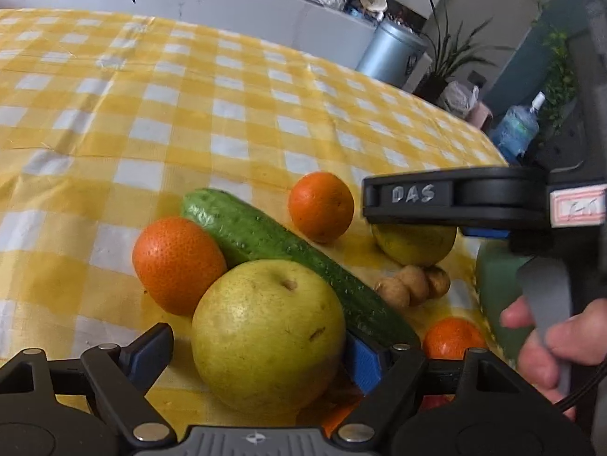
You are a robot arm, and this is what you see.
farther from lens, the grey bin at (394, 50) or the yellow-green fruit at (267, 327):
The grey bin.
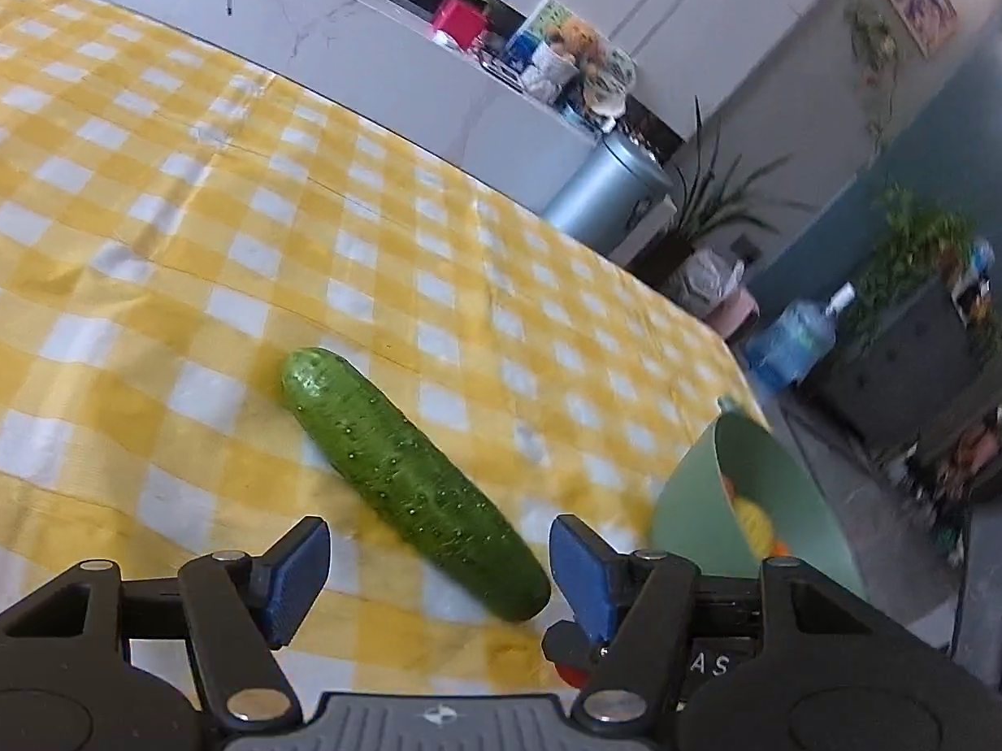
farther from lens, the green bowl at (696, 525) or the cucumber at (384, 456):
The green bowl.
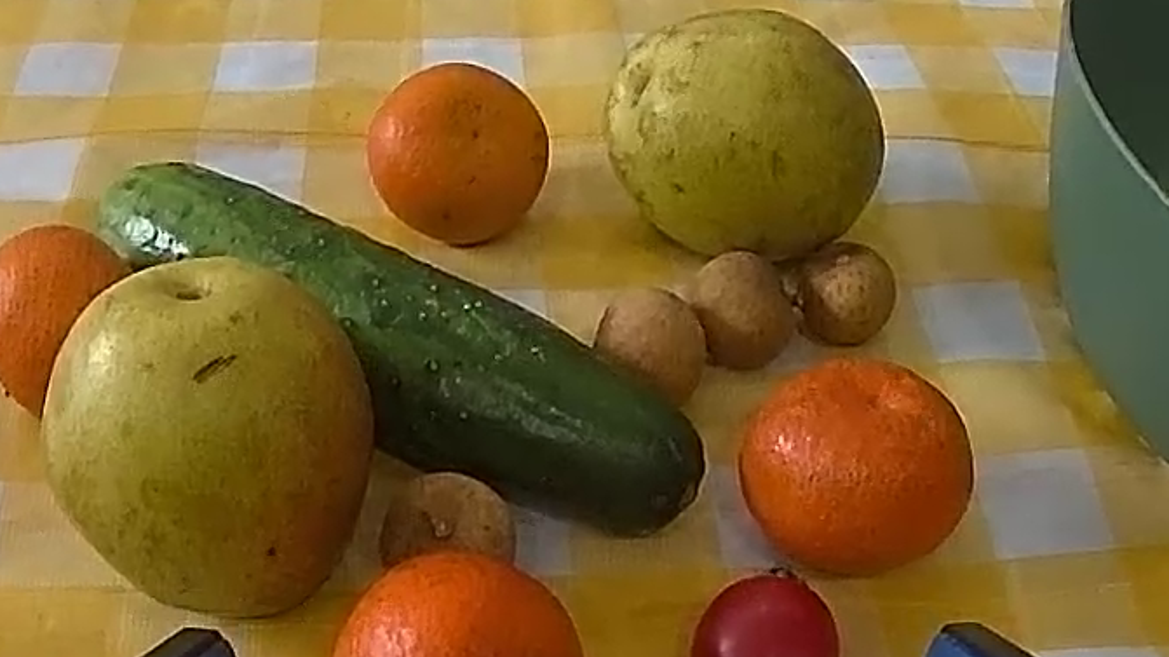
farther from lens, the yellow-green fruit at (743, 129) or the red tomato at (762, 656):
The yellow-green fruit.
